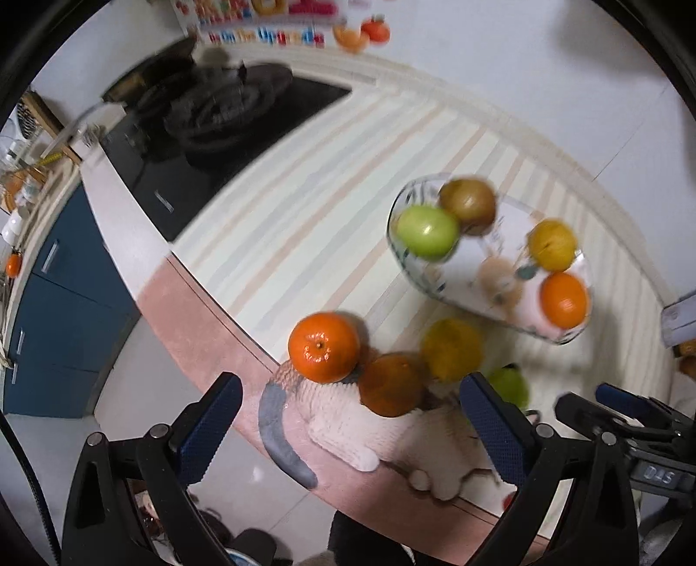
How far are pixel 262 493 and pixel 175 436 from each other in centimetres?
116.9

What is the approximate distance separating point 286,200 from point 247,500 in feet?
3.950

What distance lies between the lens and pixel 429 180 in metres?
0.283

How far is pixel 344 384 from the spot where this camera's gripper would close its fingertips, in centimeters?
12.9

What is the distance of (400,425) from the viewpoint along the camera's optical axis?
235 millimetres

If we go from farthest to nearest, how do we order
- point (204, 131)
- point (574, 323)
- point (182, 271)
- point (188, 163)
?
point (188, 163), point (204, 131), point (182, 271), point (574, 323)

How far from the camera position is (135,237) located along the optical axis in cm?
31.2

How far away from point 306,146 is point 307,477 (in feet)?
1.360

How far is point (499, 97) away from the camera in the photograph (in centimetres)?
28.6

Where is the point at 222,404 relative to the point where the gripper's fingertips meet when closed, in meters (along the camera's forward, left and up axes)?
(-0.044, 0.048, -0.006)

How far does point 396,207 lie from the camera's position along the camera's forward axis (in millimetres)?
270

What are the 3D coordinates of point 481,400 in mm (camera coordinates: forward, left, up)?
(87, -50, -40)

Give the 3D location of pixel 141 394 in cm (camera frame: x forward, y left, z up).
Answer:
(97.9, 106.1, -50.0)

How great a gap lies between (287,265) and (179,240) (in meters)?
0.169

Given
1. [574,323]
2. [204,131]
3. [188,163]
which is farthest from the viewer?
[188,163]

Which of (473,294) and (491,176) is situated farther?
(491,176)

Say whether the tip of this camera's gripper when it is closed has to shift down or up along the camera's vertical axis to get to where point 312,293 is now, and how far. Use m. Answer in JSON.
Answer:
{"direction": "up", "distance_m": 0.037}

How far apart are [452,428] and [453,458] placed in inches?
1.32

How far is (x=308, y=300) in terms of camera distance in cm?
27.5

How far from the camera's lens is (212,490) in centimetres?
85.4

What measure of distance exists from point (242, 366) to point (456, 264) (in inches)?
9.93

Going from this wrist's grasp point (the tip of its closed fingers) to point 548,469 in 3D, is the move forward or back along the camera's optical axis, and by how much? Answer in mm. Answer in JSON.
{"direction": "back", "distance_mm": 86}

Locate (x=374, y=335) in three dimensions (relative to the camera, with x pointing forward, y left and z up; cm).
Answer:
(26.2, -2.5, -4.0)

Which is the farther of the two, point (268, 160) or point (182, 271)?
point (268, 160)

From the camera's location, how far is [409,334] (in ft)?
0.856

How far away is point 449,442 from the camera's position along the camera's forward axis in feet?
0.743

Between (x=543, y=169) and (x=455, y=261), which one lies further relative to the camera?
(x=543, y=169)
